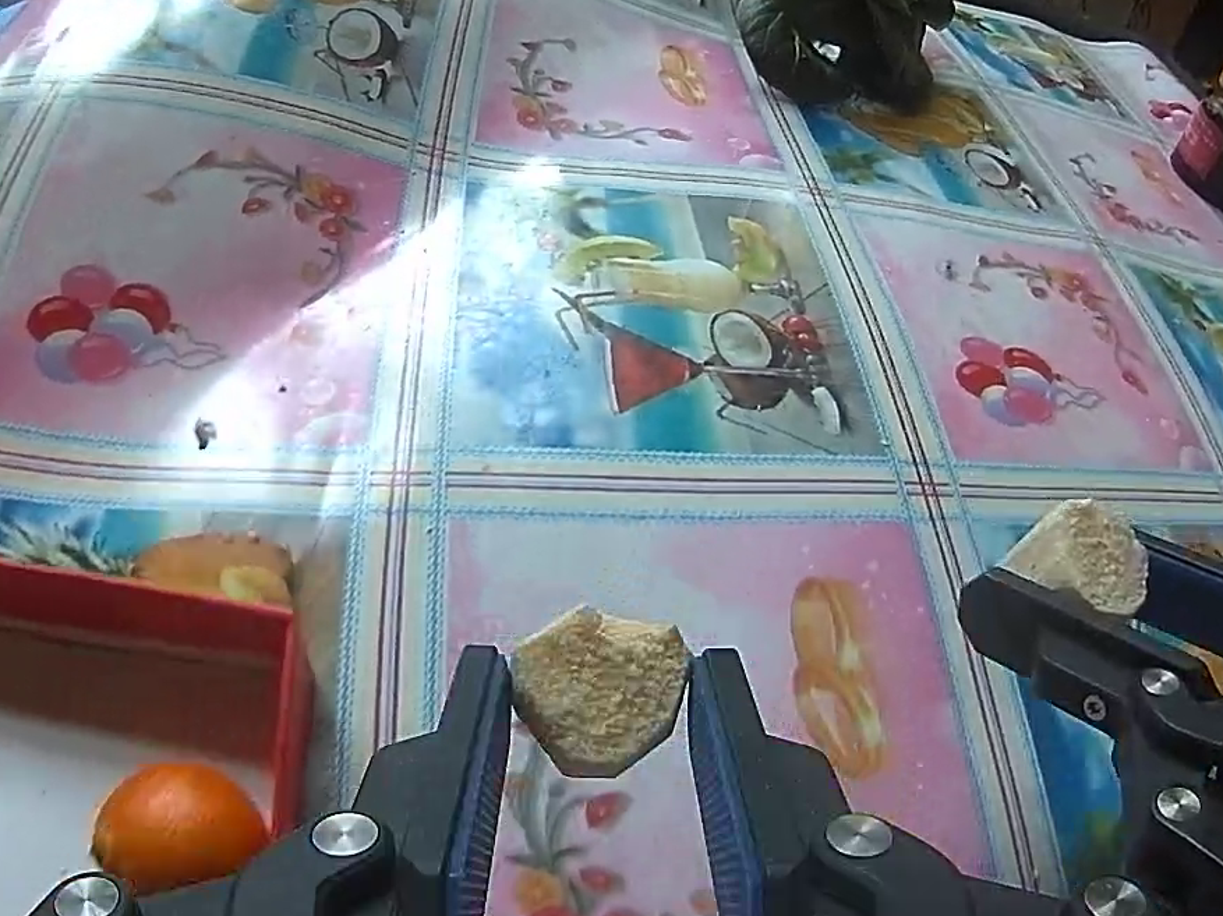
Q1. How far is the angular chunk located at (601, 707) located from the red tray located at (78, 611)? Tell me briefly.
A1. About 12.4 centimetres, straight-line.

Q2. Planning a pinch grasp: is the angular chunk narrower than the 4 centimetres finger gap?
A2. yes

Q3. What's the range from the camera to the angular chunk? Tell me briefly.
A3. Its depth is about 11.3 centimetres.

